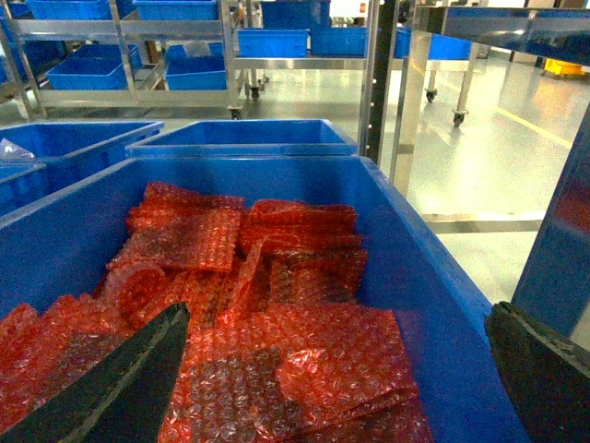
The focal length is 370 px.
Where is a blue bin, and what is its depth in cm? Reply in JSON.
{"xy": [214, 137], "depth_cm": 96.1}
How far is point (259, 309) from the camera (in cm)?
33.2
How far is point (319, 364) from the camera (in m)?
0.243
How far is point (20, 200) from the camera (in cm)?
45.9
